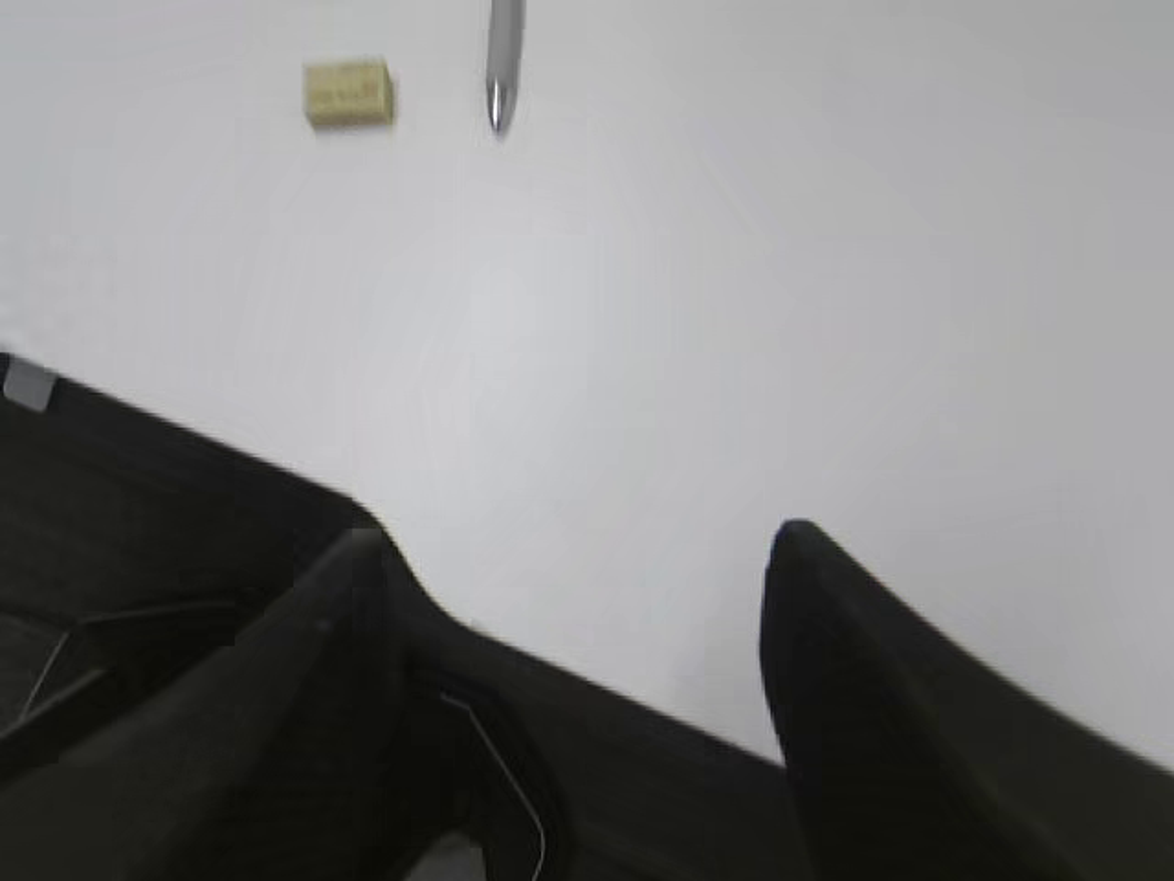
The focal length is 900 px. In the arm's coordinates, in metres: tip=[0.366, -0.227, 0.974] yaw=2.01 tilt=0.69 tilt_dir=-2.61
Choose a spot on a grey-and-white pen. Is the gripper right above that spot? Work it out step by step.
Grey-and-white pen: pixel (503, 55)
Spot straight below the gripper: (615, 623)
Error right in the image: about -0.040 m
Error up in the image: about 0.216 m
Image right, in the arm's axes = (cos(yaw), sin(yaw)) = (cos(2.01), sin(2.01)) = (-0.425, 0.905)
Image up, in the arm's axes = (-sin(yaw), cos(yaw)) = (-0.905, -0.425)
Move = error right * image right + error up * image up = -0.040 * (-0.425, 0.905) + 0.216 * (-0.905, -0.425) = (-0.178, -0.128) m
Target = tip + move = (0.366, -0.227) + (-0.178, -0.128) = (0.188, -0.355) m
Length of the move = sqrt((-0.178)^2 + (-0.128)^2) = 0.219 m
Lined up (within 0.02 m)? 0.219 >= 0.02, so no
